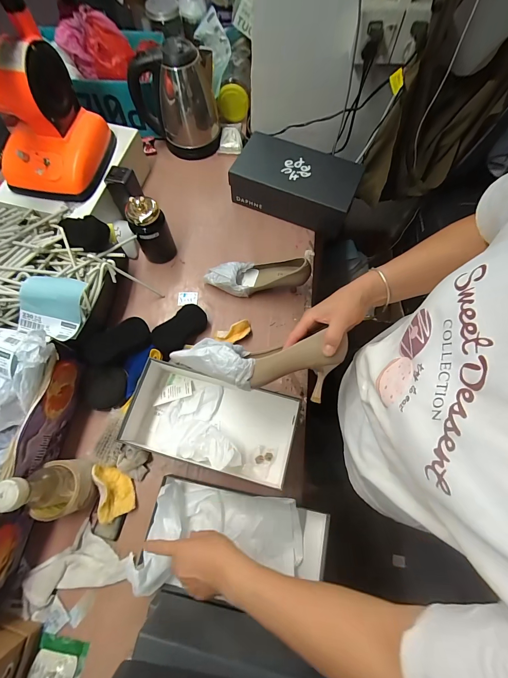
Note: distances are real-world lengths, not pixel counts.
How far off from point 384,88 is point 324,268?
576 millimetres

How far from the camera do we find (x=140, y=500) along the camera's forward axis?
0.553 m

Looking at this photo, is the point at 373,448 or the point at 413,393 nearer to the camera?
the point at 413,393

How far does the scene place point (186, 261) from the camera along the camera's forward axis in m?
0.742

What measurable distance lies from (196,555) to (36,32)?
0.883 metres

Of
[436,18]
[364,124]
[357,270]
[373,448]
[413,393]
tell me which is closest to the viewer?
[413,393]

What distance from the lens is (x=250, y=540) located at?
536 mm

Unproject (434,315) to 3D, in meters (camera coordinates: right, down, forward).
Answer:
(0.176, -0.023, 0.292)

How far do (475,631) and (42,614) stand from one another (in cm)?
63.3

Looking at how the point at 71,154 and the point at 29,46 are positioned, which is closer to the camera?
the point at 29,46

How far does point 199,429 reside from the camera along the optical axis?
0.540m

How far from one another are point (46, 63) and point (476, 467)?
2.809ft

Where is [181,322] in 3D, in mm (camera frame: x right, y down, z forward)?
(-158, -35, 656)

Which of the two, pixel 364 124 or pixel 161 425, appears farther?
pixel 364 124

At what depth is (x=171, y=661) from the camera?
1.122 ft

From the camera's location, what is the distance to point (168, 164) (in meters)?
0.851

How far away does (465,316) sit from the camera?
10.20 inches

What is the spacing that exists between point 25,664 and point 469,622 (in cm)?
63.1

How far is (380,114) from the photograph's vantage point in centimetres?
75.3

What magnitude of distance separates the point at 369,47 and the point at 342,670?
1.012m

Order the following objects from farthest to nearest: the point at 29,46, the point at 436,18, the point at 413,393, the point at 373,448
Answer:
the point at 436,18, the point at 29,46, the point at 373,448, the point at 413,393

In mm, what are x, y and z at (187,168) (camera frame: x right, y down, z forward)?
(-188, -484, 855)

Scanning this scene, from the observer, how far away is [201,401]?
0.609 metres
